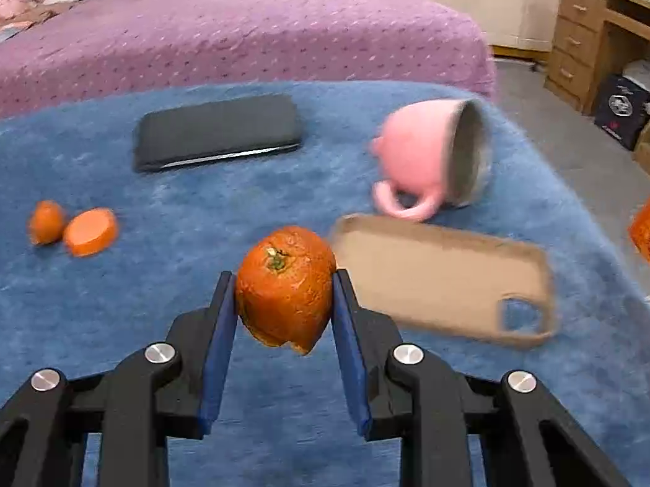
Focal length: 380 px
<question>Could you check which is nearer to the camera, the black phone located at (250, 125) or the pink mug located at (432, 148)?</question>
<answer>pink mug</answer>
<question>The black phone located at (250, 125): how long (cm)?</question>
<answer>15.4</answer>
